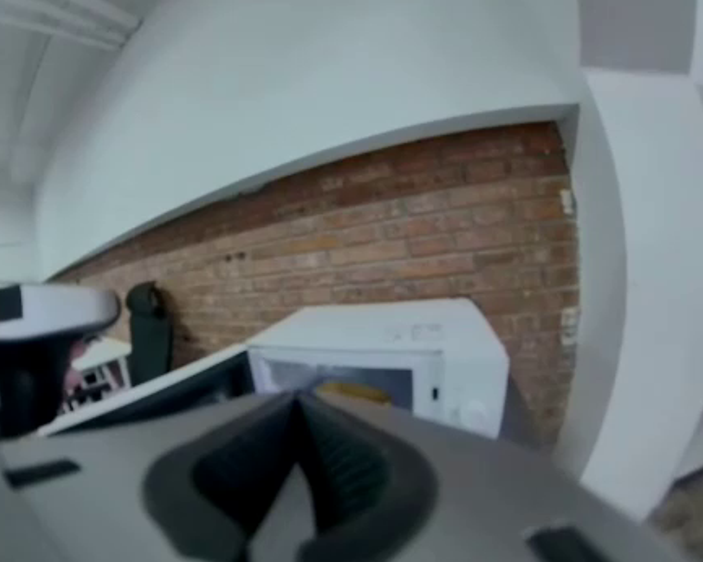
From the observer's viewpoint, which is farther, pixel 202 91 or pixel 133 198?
pixel 133 198

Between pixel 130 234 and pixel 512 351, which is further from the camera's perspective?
pixel 130 234

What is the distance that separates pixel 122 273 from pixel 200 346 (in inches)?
32.67

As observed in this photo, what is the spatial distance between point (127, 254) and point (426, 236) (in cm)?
158.7

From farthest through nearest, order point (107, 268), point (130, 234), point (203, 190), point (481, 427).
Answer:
point (107, 268), point (130, 234), point (203, 190), point (481, 427)

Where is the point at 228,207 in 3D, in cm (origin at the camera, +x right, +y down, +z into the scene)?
(-46.0, -28.4, 82.1)

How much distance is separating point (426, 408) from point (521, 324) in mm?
455

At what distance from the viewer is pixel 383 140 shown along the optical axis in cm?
56.4

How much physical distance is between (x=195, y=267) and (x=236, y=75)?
773 millimetres

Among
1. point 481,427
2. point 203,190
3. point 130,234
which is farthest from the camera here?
point 130,234

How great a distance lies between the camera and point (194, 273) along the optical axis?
3.026 ft

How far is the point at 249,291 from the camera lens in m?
0.851

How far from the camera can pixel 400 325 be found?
17.73 inches

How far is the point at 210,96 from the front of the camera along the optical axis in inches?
24.66

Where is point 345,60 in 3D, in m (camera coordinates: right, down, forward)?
(0.012, -0.573, 0.513)

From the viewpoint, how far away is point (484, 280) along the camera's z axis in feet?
2.123

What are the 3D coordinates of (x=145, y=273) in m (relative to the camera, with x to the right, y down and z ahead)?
(-1.118, -0.034, 1.038)

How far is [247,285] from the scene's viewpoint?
85.0 centimetres

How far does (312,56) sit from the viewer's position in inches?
20.83

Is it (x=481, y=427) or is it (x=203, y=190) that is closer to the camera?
(x=481, y=427)

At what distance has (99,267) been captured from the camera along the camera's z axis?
1.227m

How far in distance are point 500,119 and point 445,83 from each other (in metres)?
0.155

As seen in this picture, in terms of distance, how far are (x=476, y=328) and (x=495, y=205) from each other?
0.401m
